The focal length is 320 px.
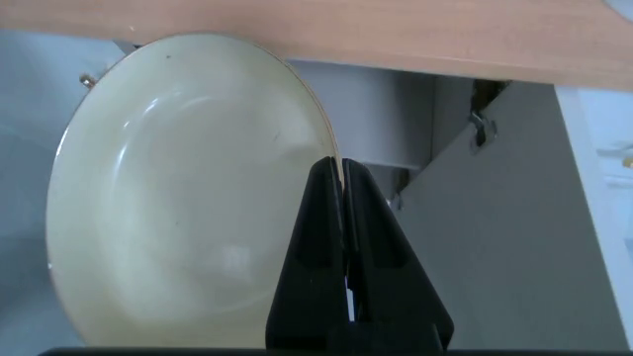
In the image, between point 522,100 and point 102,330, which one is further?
point 522,100

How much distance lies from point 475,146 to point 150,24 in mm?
344

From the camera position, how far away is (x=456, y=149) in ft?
1.380

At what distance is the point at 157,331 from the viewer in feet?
0.467

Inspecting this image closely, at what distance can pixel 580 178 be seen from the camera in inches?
8.79

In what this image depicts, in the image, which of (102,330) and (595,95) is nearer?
(102,330)

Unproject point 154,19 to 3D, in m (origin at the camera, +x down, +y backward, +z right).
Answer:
(-0.123, -0.249, -0.127)

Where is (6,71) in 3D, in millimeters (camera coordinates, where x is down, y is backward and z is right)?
(-112, -341, -332)

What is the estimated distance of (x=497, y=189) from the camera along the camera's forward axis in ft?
1.050

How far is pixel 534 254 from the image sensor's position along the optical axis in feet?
0.867

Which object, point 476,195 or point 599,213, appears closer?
point 599,213

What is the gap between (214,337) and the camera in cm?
14.3

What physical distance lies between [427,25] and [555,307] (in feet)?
0.777

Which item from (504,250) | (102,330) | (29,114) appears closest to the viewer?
(102,330)

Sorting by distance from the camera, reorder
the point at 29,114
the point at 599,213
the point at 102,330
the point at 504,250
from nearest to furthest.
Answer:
the point at 102,330
the point at 599,213
the point at 504,250
the point at 29,114

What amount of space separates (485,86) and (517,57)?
13.1 cm

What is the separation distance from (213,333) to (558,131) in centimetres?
27.3

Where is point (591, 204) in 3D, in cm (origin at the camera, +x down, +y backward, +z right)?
(1.9, -21.8, 18.8)

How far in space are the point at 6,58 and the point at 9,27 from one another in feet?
0.315

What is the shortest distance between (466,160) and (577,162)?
0.544 ft

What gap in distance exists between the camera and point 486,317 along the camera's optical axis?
1.134 feet

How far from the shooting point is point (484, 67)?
0.794ft

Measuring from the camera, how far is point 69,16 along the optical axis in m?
0.250
